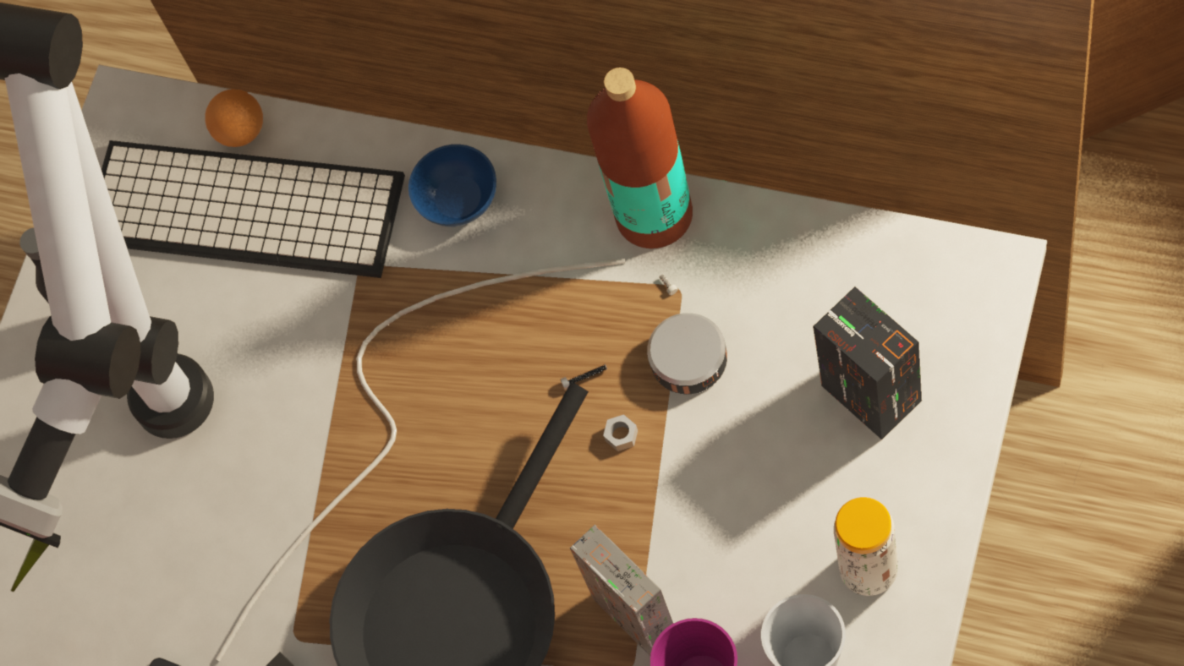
Calculate the distance from the bolt at <582, 376> to the box at <868, 363>. I need it in metres. Number only.
0.36
Looking at this photo, what's the depth of the spot at <485, 94>, in metres? Number only.
3.18
How far would I have to move to get from the spot at <811, 588> to the spot at <542, 610> in a straight line, in metres? Number only.
0.28
What depth does the camera see the box at <868, 363> at, in metres? Number only.
2.60
What's the distance to the bolt at <582, 376> from the camera position, in metres? Number only.
2.81
Depth reading at the keyboard at <253, 208>, in metres? Number only.
2.94
